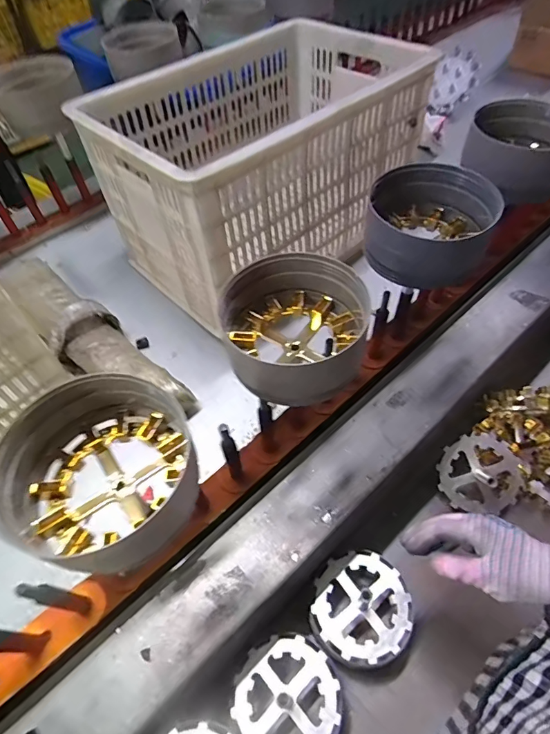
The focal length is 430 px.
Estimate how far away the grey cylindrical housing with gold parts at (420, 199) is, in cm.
48.7
